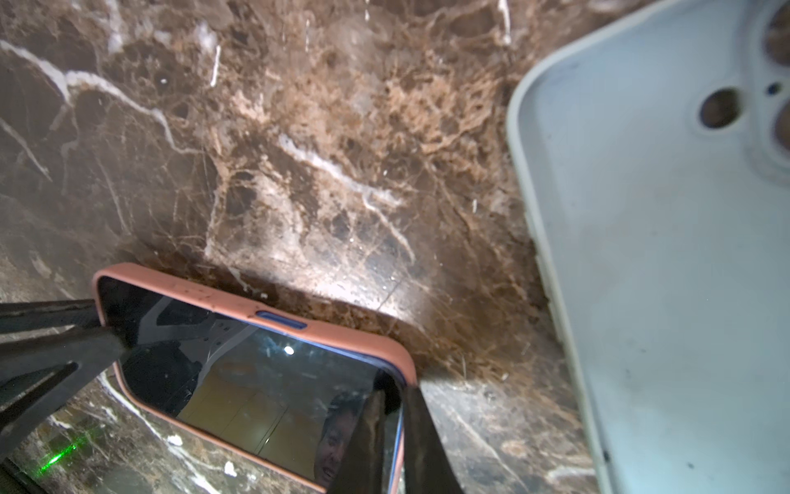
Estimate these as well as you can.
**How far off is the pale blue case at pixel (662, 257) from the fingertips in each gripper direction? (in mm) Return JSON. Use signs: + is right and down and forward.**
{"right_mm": 70, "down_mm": -53, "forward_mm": 0}

